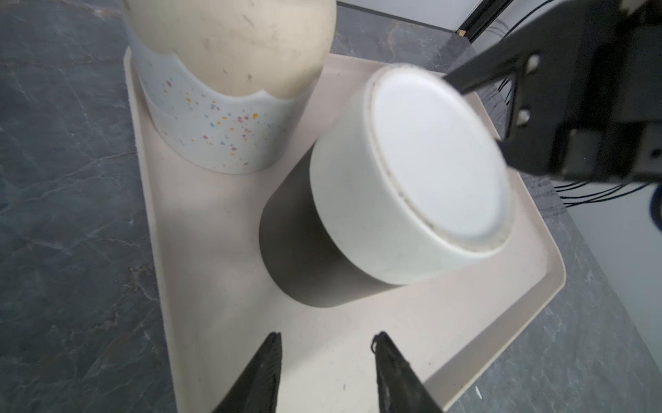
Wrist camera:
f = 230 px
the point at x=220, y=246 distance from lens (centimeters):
13.2
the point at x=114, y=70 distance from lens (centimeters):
14.1
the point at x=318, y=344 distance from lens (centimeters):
13.7
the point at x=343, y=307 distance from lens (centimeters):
15.1
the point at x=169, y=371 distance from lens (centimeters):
10.8
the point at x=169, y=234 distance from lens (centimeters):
12.2
